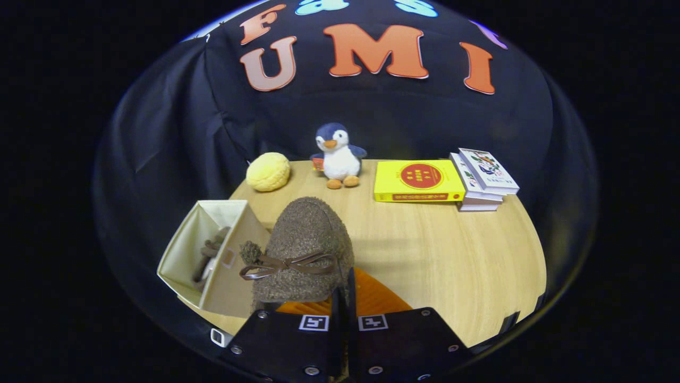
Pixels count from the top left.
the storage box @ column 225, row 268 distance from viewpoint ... 228 millimeters
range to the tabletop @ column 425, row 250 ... 376 millimeters
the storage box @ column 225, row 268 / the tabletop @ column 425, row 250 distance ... 430 millimeters
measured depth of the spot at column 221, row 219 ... 377 millimeters
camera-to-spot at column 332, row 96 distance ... 566 millimeters
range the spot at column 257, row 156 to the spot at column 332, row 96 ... 640 millimeters
